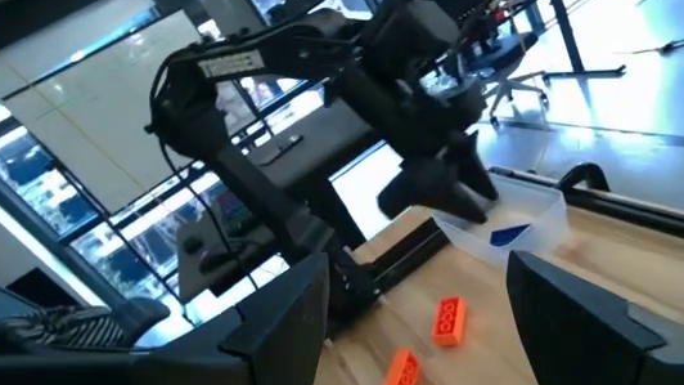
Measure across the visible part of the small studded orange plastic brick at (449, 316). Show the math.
True span ≈ 6.7 cm
Edge pixels: (446, 345), (452, 297)
Span in pixels = √((452 - 446)² + (345 - 297)²) = 48 px
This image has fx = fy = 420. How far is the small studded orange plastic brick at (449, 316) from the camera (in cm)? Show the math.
Distance from the camera = focal length × true span / span in pixels = 420 × 6.7 / 48 = 58.6 cm
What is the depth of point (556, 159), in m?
2.488
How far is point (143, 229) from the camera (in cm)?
317.3
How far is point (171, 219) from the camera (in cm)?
322.8
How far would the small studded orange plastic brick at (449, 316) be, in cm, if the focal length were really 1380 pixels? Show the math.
Distance from the camera = focal length × true span / span in pixels = 1380 × 6.7 / 48 = 192.6 cm
